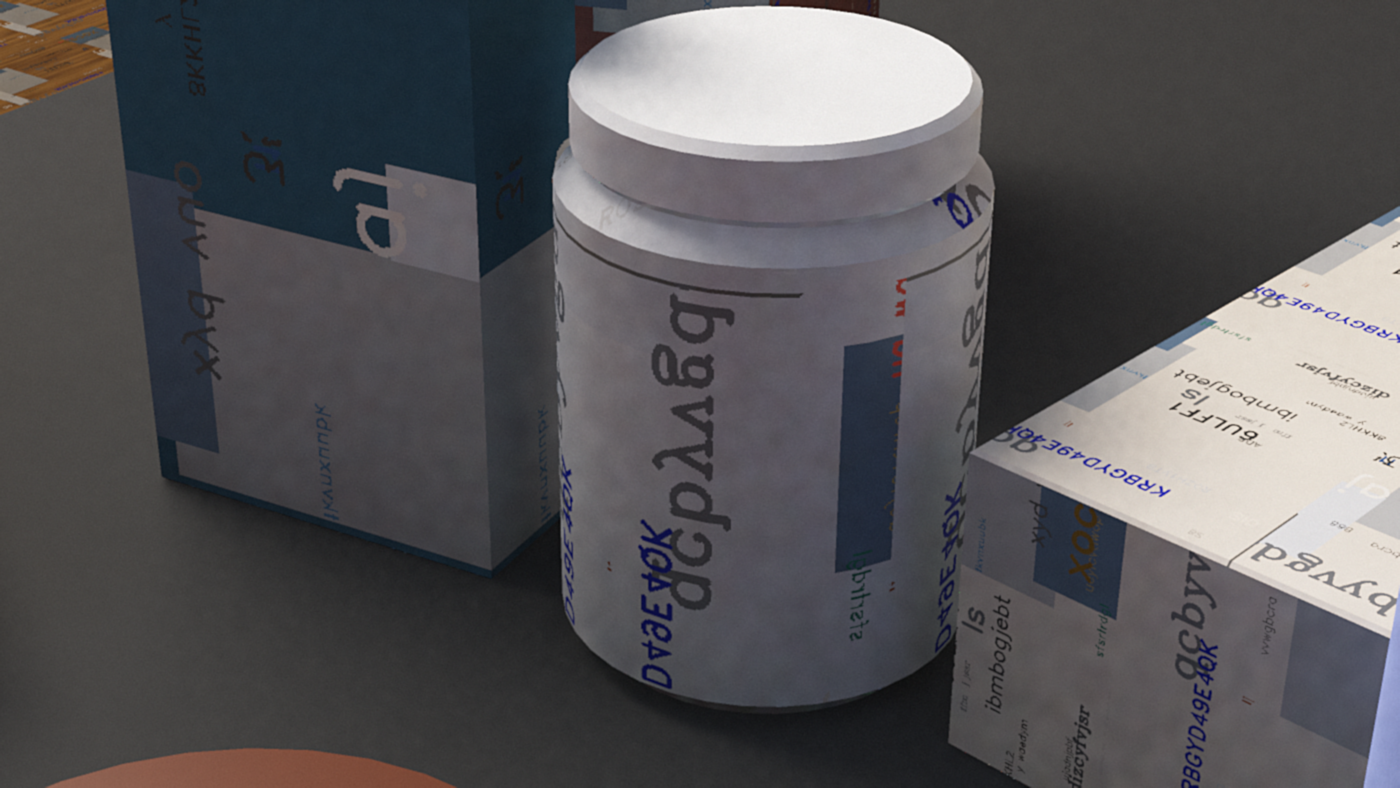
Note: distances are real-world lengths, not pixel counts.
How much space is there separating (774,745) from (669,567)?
0.04m

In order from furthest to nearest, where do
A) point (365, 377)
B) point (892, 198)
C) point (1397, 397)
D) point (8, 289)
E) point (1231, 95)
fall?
point (1231, 95) → point (8, 289) → point (365, 377) → point (1397, 397) → point (892, 198)

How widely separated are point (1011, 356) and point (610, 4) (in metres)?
0.13

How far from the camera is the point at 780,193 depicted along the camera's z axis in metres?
0.39

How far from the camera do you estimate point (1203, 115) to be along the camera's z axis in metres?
0.71

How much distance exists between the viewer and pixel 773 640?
42.7cm

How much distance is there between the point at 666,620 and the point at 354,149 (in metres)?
0.11

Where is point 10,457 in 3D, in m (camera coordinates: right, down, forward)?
(-0.155, 0.014, 0.525)

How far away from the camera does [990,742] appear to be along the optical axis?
1.396 feet

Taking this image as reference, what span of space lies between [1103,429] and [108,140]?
38.1 centimetres

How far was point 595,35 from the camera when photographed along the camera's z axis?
530 mm

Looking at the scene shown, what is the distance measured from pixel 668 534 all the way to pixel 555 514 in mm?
83

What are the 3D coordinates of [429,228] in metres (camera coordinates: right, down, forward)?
(-0.052, -0.032, 0.450)

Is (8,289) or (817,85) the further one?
(8,289)

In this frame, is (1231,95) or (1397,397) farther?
(1231,95)

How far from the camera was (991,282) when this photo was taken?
0.61 metres

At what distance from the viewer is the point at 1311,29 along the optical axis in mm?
784

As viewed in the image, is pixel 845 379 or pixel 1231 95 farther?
pixel 1231 95

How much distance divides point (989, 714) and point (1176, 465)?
0.06m

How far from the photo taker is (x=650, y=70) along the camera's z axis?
16.42 inches

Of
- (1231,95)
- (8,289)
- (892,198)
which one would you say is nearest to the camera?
(892,198)

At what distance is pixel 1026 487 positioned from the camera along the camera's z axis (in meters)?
0.40

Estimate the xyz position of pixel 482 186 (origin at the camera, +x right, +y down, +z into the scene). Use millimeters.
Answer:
(-41, -39, 442)
